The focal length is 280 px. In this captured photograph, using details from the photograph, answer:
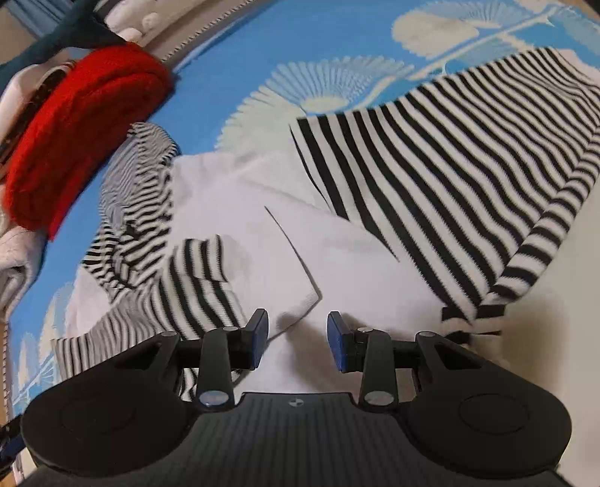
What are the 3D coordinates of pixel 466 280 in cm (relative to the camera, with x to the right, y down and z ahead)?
(9.3, 1.5, 13.8)

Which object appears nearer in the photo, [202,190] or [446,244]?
[446,244]

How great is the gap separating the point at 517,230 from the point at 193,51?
0.85 metres

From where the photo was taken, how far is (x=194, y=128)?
1.271 feet

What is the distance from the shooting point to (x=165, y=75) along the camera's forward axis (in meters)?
0.51

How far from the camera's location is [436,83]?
0.646 ft

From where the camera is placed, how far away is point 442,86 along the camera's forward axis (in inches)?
7.61

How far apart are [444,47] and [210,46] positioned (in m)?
0.63

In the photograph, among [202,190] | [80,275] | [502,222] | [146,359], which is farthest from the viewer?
[80,275]

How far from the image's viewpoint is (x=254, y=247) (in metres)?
0.21

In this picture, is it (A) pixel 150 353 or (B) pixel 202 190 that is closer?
(A) pixel 150 353

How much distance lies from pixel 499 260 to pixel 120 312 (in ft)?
1.18

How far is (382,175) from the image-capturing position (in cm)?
18.4

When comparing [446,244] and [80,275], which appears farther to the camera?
[80,275]

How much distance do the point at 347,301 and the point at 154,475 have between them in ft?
0.47

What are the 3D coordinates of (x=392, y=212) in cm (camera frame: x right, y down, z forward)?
(5.8, -2.6, 17.0)

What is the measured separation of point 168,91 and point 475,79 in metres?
0.64

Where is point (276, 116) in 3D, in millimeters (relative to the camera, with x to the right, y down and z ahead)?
(-27, -162, 302)

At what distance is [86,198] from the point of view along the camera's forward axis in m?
0.53

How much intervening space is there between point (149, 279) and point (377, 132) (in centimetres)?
26.3

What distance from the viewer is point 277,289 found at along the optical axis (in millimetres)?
191

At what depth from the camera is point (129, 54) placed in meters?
0.46

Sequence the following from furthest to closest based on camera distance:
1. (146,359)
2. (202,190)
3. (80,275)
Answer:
1. (80,275)
2. (202,190)
3. (146,359)
